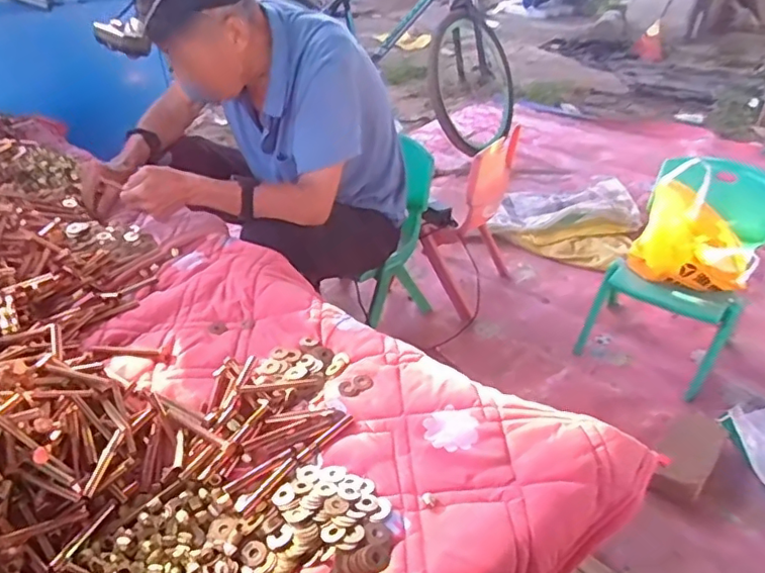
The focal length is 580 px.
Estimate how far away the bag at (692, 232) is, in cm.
138.0
